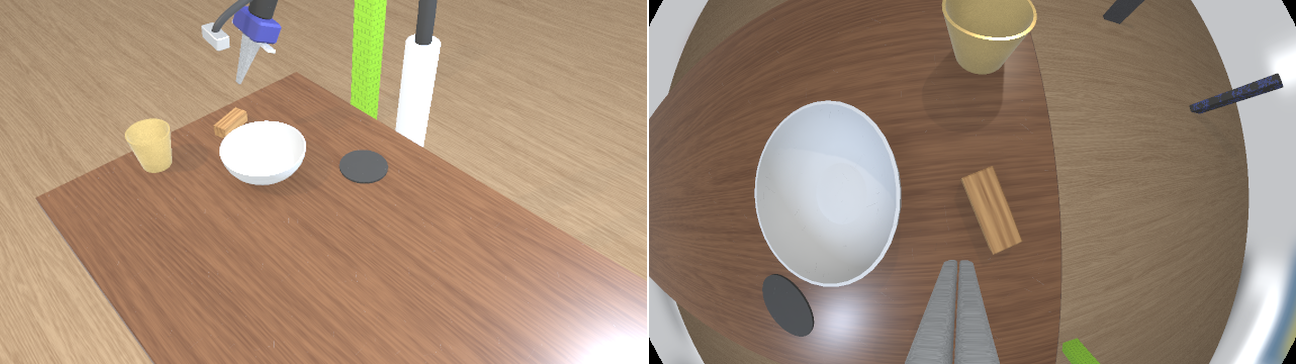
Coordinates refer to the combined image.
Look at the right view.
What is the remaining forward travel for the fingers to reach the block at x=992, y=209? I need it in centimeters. Approximately 9.6 cm
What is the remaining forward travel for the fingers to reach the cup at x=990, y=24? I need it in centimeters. Approximately 18.4 cm
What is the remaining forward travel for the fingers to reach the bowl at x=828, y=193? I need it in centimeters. Approximately 11.2 cm
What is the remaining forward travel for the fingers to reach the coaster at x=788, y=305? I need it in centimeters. Approximately 4.3 cm
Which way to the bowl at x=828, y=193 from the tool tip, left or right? Left
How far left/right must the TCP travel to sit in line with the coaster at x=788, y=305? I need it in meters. 0.237 m left
